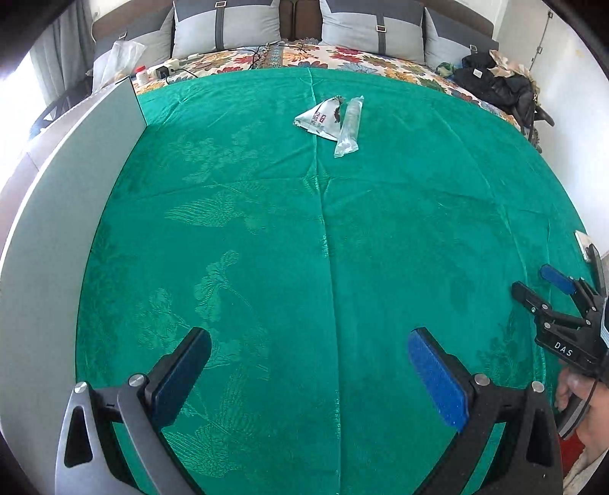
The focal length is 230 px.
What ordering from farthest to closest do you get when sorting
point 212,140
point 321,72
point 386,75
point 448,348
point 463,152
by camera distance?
point 386,75
point 321,72
point 463,152
point 212,140
point 448,348

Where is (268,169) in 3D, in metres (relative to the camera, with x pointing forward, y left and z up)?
(0.217, 0.039, 0.091)

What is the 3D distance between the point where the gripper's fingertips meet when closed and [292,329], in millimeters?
25

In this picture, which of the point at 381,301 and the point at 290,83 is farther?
the point at 290,83

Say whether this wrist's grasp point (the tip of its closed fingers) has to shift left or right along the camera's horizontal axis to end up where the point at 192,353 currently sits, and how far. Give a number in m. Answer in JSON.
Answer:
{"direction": "left", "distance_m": 0.051}

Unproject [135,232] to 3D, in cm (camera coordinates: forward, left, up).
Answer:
(17.7, 16.4, 2.8)

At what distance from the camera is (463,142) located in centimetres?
28.6

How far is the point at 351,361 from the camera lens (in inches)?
5.64

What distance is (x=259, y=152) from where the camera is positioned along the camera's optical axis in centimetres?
22.9

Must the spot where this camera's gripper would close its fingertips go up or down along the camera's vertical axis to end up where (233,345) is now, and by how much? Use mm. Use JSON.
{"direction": "down", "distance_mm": 21}

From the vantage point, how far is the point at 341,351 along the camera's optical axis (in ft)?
0.479

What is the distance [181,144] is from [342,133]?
198 millimetres

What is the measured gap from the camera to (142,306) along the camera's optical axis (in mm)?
149

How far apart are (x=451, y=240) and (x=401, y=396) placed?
0.147 m

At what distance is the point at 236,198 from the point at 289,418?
180mm

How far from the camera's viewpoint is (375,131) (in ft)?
0.866

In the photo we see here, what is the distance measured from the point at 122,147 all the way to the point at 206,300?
25.6cm

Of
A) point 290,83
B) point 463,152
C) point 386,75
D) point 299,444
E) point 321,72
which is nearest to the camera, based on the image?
point 299,444

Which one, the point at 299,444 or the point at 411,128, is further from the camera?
the point at 411,128

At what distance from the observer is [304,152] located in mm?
232

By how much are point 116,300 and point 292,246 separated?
16.0 centimetres

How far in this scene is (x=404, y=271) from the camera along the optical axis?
176 mm

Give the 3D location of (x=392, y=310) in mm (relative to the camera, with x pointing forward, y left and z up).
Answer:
(160, -62, -36)

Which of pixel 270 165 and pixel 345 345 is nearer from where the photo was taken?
pixel 345 345

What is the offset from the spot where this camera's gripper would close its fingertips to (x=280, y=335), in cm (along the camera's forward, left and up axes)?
(1.9, 1.8, -1.4)

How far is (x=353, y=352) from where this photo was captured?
0.146 m

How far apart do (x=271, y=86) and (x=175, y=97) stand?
0.189 metres
